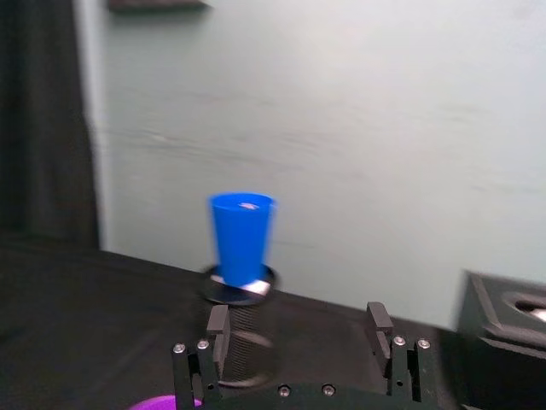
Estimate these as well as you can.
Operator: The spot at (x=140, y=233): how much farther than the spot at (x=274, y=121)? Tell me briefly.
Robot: 210 mm more distance.
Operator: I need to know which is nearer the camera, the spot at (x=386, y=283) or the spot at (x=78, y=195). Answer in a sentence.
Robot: It's the spot at (x=386, y=283).
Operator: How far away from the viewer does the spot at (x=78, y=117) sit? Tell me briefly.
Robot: About 846 mm.
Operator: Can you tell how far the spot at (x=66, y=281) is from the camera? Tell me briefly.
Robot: Maybe 509 mm.
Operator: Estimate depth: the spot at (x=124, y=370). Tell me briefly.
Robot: 344 mm or so.
